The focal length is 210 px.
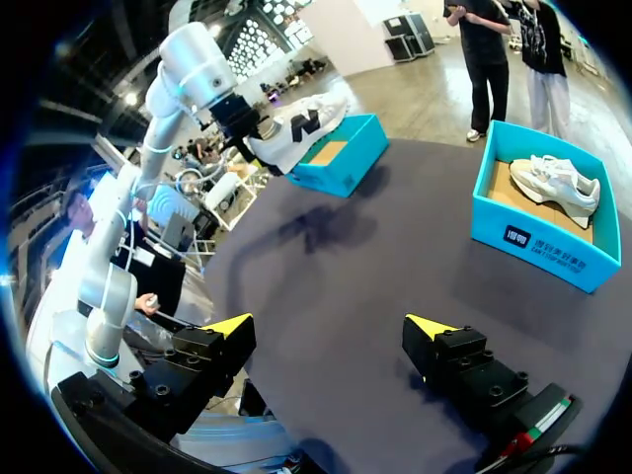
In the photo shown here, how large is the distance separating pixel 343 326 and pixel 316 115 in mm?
500

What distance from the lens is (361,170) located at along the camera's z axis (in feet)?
2.202

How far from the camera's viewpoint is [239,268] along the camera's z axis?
2.627ft

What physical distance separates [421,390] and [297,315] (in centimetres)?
36.7

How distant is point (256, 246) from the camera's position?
31.88 inches

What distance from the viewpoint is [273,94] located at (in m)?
5.730

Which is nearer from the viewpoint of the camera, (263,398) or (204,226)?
(263,398)

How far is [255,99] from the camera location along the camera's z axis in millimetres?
5632

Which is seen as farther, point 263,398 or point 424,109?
point 424,109

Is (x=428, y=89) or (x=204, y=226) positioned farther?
(x=204, y=226)

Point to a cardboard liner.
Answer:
(542,216)

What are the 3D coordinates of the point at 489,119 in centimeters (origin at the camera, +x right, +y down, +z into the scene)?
(140.8, -108.6, 118.3)

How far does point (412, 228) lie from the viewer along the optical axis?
496mm

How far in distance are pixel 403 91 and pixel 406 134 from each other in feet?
4.911

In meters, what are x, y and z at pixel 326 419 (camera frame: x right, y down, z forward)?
(-0.008, 0.397, 0.343)

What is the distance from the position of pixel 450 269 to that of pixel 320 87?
632.2 cm

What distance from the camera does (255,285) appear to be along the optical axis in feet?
2.269

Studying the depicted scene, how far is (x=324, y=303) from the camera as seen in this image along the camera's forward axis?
51.6cm
